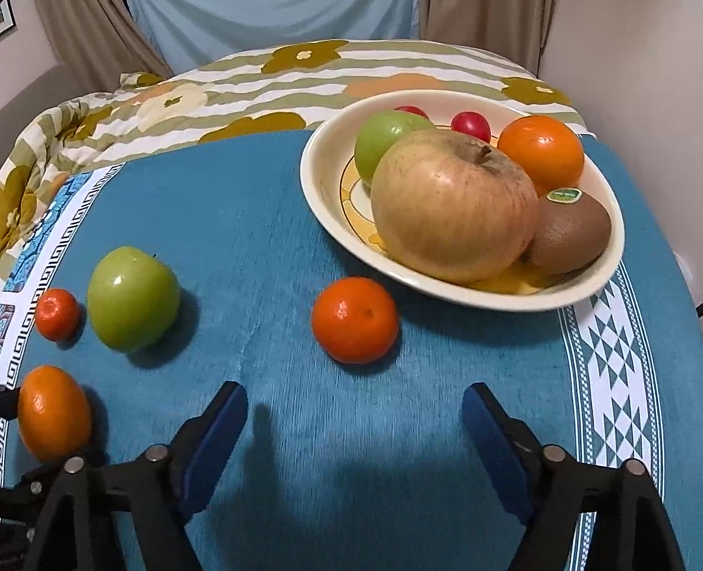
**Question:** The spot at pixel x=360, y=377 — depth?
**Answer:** about 13.9 centimeters

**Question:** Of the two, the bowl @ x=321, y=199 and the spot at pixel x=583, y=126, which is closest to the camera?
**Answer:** the bowl @ x=321, y=199

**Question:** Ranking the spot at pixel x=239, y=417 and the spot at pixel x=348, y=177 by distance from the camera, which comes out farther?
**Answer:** the spot at pixel x=348, y=177

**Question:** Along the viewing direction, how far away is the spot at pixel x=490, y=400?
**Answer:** about 9.5 centimeters

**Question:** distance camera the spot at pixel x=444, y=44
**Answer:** about 82.5 centimeters

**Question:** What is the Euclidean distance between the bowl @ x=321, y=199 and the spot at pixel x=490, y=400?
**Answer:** about 11.8 centimeters

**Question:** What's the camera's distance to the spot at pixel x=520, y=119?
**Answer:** about 16.7 centimeters

